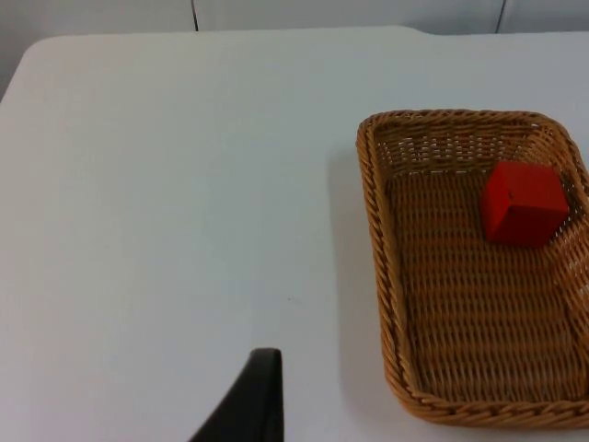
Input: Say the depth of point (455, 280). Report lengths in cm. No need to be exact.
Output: 47 centimeters.
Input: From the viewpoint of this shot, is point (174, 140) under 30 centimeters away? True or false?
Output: False.
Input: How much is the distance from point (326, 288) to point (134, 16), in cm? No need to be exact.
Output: 47 centimeters.
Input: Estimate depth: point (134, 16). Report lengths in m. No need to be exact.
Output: 0.73 meters.
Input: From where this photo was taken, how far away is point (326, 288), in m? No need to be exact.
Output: 0.48 meters.
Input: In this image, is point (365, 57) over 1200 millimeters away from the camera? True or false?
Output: False.
